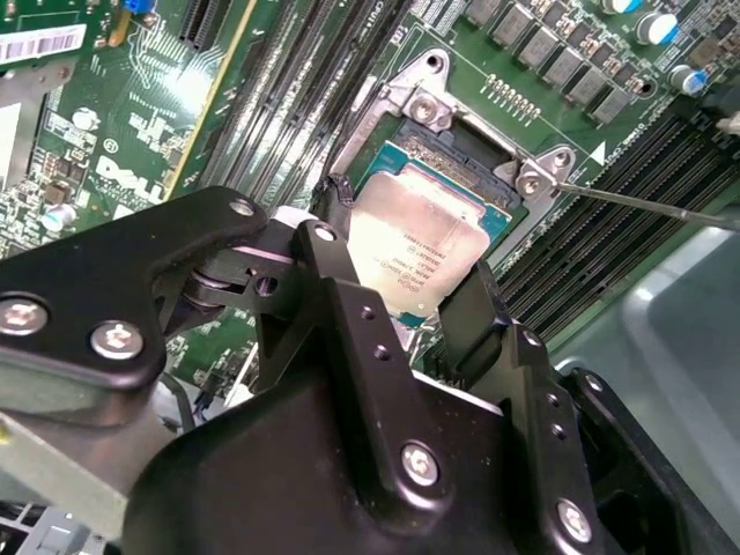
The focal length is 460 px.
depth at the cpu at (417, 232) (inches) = 6
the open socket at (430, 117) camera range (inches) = 6
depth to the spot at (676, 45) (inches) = 6
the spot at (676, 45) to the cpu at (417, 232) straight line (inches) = 4
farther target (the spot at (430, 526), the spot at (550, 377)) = spot at (550, 377)
